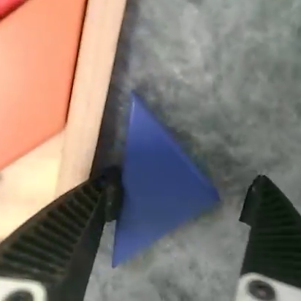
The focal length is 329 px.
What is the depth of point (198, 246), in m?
0.130
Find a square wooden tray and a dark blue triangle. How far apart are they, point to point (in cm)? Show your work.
Square wooden tray: pixel (96, 82), depth ≈ 9.8 cm
Dark blue triangle: pixel (155, 170), depth ≈ 10.9 cm
Difference in the image plane ≈ 3.3 cm
Depth difference = 10.9 − 9.8 = 1.1 cm
Distance = √(difference in the image plane² + depth difference²) = √(3.3² + 1.1²) = 3.5 cm
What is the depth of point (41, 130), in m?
0.103
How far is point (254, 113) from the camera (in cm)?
11.2
